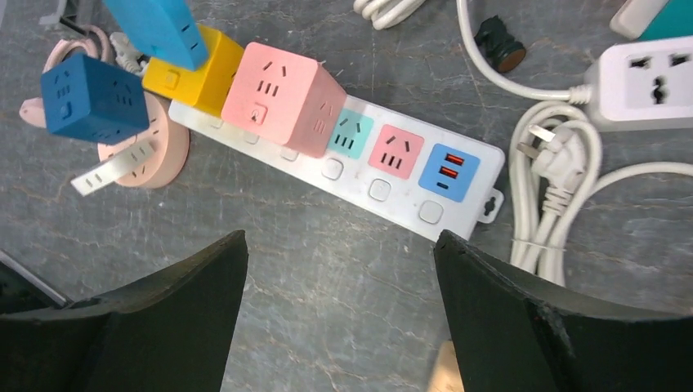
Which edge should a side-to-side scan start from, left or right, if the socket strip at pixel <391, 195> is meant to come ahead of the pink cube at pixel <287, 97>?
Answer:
right
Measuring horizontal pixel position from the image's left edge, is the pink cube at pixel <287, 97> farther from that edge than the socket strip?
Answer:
no
